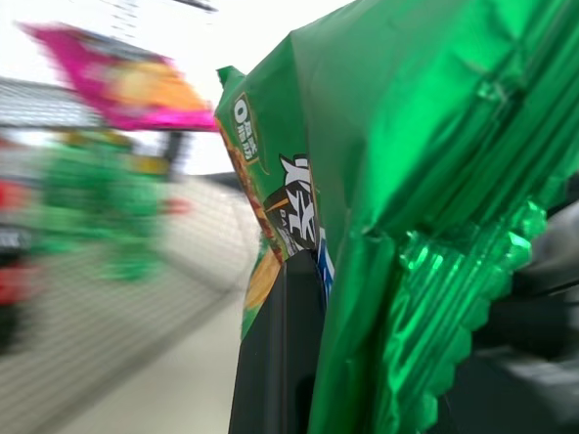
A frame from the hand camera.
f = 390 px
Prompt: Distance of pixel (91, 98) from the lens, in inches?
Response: 14 in

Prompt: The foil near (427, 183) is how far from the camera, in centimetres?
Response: 6 cm

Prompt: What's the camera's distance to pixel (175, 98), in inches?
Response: 16 in

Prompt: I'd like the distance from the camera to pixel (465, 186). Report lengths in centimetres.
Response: 6 cm

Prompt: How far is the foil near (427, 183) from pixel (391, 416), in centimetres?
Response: 4 cm

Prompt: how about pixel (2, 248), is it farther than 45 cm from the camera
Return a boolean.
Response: false

